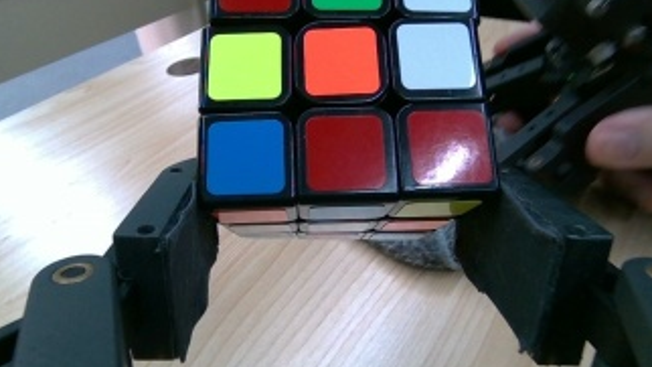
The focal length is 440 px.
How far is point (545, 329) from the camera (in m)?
0.073
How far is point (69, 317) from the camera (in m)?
0.060
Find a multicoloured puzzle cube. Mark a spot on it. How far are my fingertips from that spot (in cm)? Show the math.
Where the fingertips would meet: pixel (333, 207), depth ≈ 11.2 cm
Multicoloured puzzle cube: pixel (345, 144), depth ≈ 8.6 cm
Forward = object depth - fingertip depth = 8.6 - 11.2 = -2.6 cm
Right of the fingertips ≈ 0.0 cm
Down from the fingertips ≈ -1.4 cm
Distance = sqrt(forward^2 + right^2 + down^2) = sqrt((-2.6)^2 + 0.0^2 + (-1.4)^2) = 3.0 cm
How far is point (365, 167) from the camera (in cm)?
8.5
